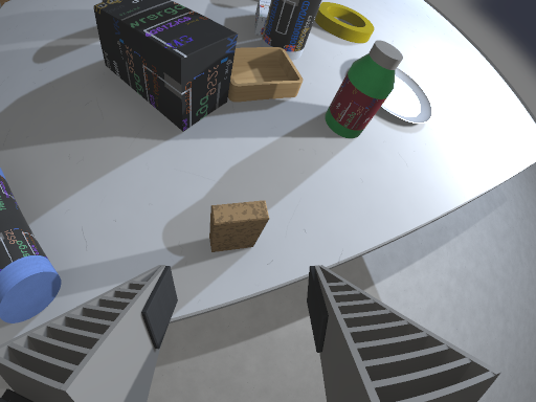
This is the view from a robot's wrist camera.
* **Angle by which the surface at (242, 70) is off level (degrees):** 0
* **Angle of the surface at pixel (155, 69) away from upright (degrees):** 0
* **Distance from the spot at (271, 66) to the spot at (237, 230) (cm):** 24
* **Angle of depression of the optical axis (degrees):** 61
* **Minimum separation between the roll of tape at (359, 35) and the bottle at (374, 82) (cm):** 19
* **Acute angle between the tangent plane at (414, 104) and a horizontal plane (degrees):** 1
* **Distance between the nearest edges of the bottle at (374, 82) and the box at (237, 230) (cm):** 15
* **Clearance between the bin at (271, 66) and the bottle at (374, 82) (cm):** 4
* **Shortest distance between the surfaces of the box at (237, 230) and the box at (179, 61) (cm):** 11
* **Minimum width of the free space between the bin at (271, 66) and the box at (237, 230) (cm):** 15
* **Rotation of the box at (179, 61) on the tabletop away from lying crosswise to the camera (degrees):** 39
